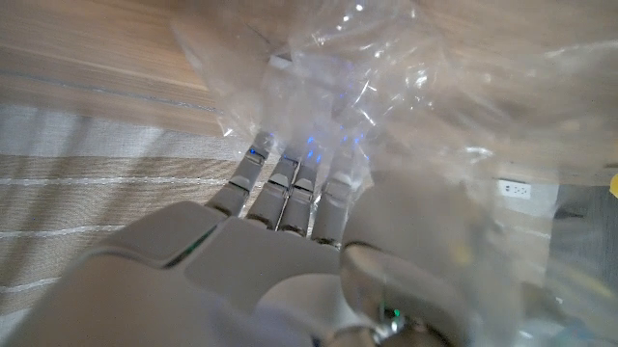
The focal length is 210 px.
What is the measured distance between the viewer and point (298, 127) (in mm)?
144

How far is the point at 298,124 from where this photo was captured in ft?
0.474

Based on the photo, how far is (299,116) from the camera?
0.145 meters
